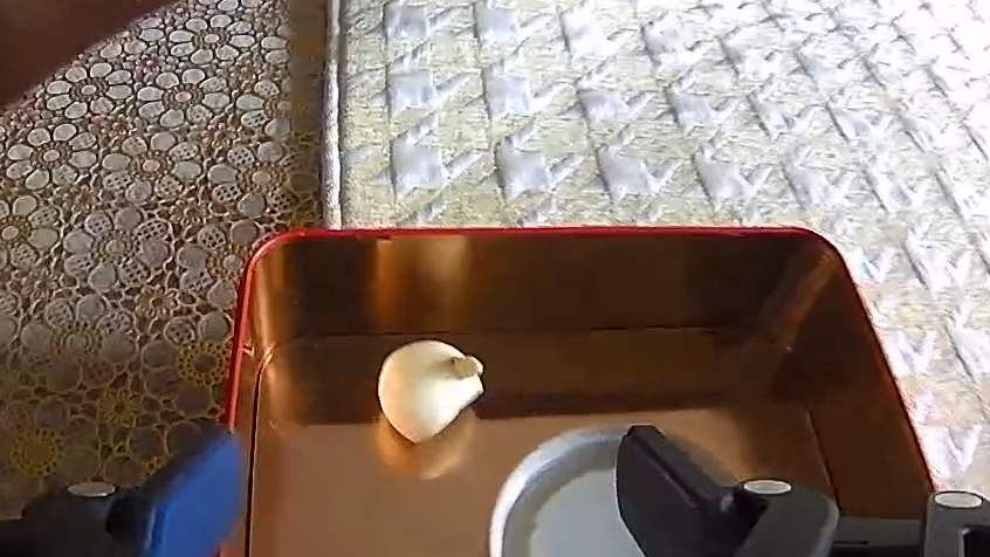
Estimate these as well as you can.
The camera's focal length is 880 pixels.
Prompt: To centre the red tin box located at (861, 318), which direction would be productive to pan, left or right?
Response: right

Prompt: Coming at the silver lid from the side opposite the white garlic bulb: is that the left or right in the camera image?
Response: right

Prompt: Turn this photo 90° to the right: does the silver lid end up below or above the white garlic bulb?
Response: below

